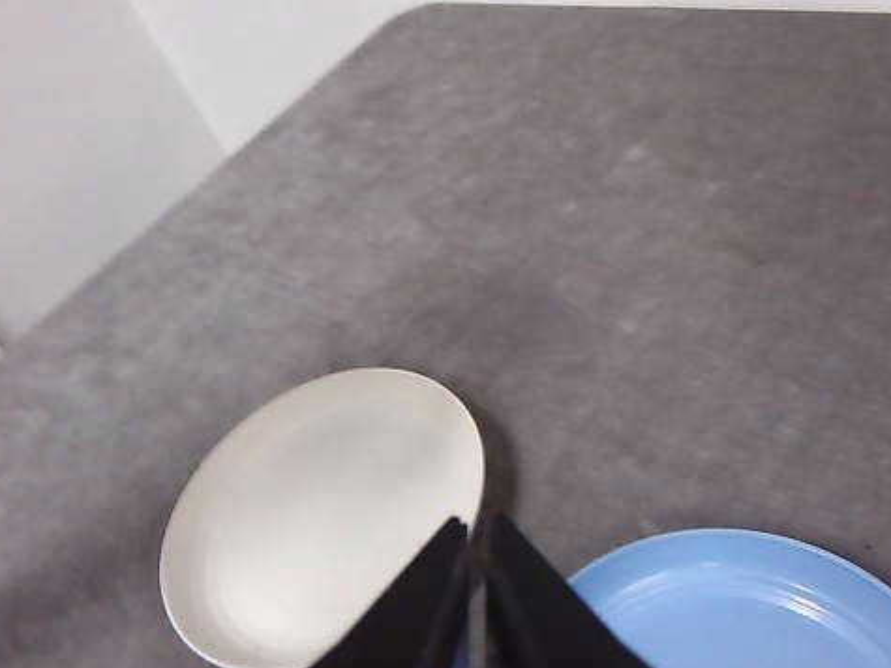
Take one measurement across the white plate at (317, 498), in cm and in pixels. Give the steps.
Physical span ≈ 19.8 cm
Edges: (177, 629), (449, 393)
Span in pixels = √((449 − 177)² + (629 − 393)²) = 360 px
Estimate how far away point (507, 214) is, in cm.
65.5
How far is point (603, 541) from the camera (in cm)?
44.0
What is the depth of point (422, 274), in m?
0.640
